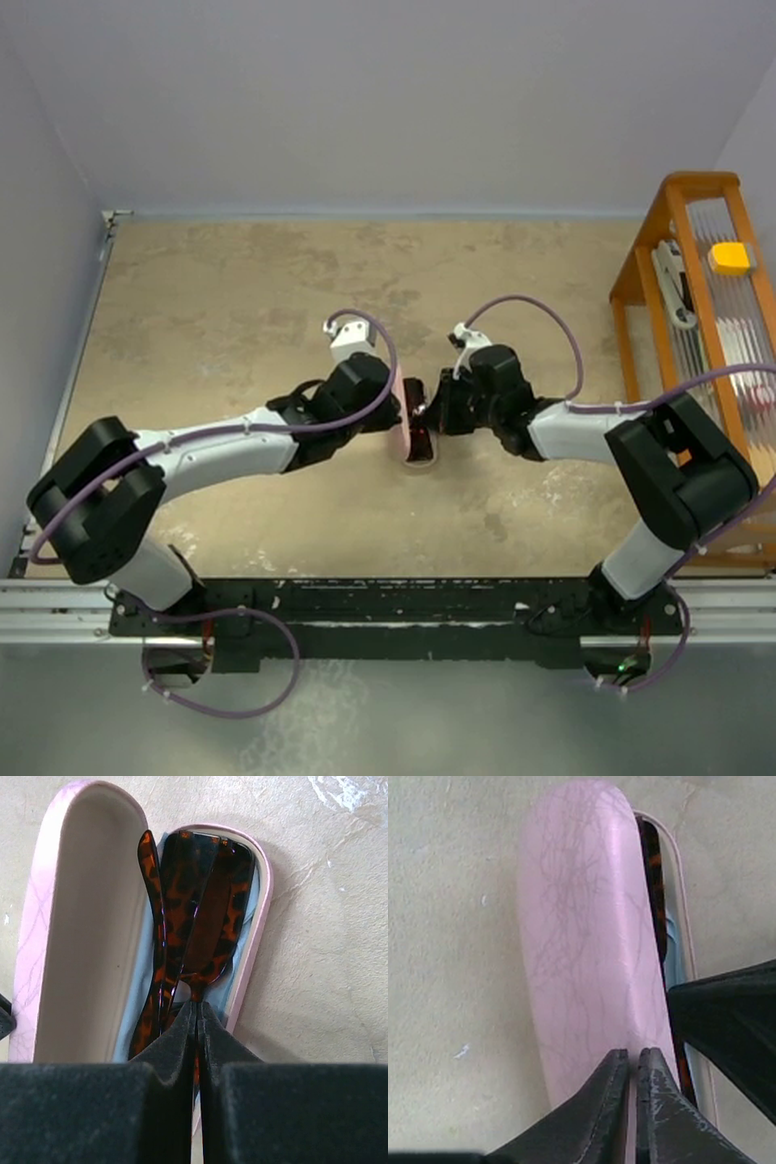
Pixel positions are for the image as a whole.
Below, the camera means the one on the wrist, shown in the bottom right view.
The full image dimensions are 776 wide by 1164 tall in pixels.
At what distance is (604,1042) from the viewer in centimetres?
15.8

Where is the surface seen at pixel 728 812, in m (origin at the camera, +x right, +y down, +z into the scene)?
(0.070, -0.076, 0.251)

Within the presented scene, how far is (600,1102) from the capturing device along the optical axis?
0.345 feet

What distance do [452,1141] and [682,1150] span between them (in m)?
0.15

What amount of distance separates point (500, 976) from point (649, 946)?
8.5 centimetres

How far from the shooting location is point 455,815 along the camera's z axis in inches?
8.39

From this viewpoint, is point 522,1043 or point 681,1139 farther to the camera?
point 522,1043

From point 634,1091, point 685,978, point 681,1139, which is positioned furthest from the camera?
point 685,978

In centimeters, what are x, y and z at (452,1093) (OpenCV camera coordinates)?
(-4.9, 4.7, 21.4)

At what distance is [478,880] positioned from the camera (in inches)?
8.51

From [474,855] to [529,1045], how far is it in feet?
0.26

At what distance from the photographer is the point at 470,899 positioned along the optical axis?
0.706 feet

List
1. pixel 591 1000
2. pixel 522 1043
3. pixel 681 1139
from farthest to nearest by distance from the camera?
pixel 522 1043, pixel 591 1000, pixel 681 1139

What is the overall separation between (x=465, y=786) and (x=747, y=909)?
5.40 inches

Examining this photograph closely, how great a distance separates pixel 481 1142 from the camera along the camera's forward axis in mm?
218

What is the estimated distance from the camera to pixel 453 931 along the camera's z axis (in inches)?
8.40

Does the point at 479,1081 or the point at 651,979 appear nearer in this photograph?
the point at 651,979

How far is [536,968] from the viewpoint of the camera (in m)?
0.18

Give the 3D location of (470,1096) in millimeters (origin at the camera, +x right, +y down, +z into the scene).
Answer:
(-43, 49, 216)

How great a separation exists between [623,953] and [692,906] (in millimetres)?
107

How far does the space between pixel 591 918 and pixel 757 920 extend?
0.433 feet

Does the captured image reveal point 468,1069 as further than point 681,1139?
Yes

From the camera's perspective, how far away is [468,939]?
0.707 ft
